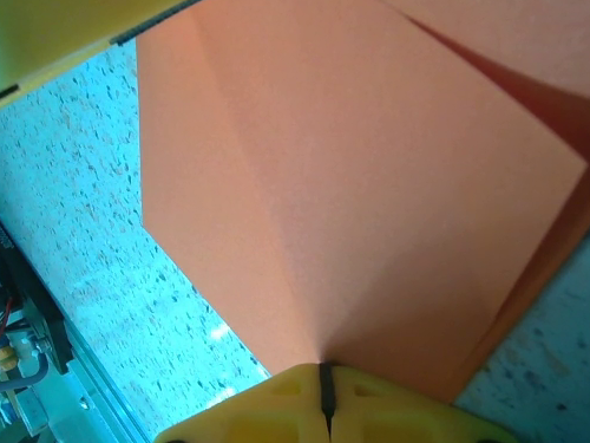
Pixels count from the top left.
**Question:** What depth would a depth sensor at the camera report for the surface at <90, 223> in centimetres?
**Answer:** 19 centimetres

**Question:** How much extra depth does the surface at <105, 323> have over the surface at <254, 163> in centimetres?
**Answer:** 14 centimetres

**Question:** Which is closest to the camera between the surface at <436, 346> and the surface at <260, 360>?
**Answer:** the surface at <436, 346>

**Question:** Which object lies further away from the lens, the surface at <406, 70> or the surface at <106, 432>?
**Answer:** the surface at <106, 432>

**Question:** The surface at <260, 360> to the surface at <106, 432>, how far in centimetres?
**Answer:** 26 centimetres

